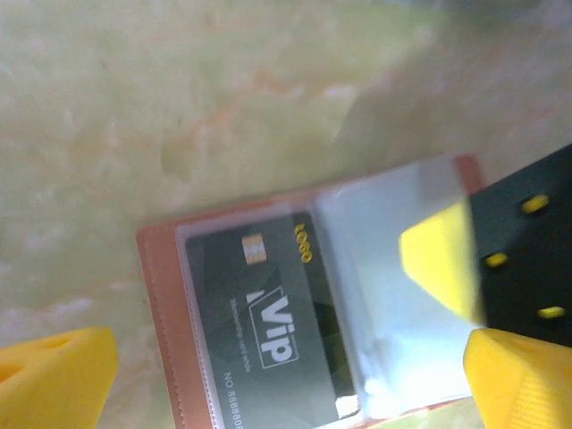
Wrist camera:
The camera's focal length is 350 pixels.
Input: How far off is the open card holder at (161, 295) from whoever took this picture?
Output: 14.7 centimetres
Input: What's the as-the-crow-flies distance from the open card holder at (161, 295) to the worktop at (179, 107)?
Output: 8.4 centimetres
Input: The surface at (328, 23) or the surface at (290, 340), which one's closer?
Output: the surface at (290, 340)
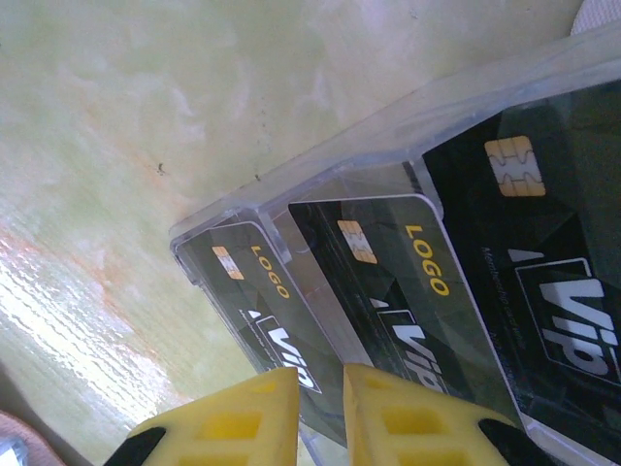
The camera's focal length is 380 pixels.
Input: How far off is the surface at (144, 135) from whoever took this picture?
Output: 11.7 centimetres
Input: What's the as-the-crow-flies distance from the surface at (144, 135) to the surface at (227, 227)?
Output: 4.9 centimetres
